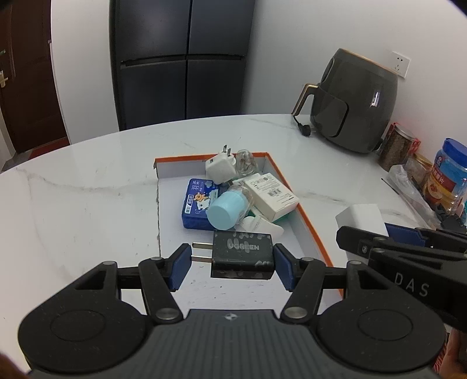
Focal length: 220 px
If the dark grey air fryer slid into the light-blue capped bottle at pixel (225,211), which way would the light-blue capped bottle at pixel (225,211) get knocked from the camera's view, right or left? Answer in JSON.
Answer: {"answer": "left"}
In the picture, if the black UGREEN charger slid a little to the left, would the sideways gap between the black UGREEN charger and the dark grey air fryer widen? Answer in JSON.
Answer: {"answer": "yes"}
Drawing a vertical line through the orange-rimmed box lid, how many of the black UGREEN charger and the orange-rimmed box lid lie strictly to its right in the picture: none or one? Answer in JSON.
Answer: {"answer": "none"}
If they were matching objects, which would take up more pixels in this wrist-camera shot, the light-blue capped bottle at pixel (225,211) or the black UGREEN charger? Answer in JSON.
Answer: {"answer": "the black UGREEN charger"}
Would a gripper entering from the right border of the photo reach the orange-rimmed box lid sooner than one entering from the left border? Answer in JSON.
Answer: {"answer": "yes"}
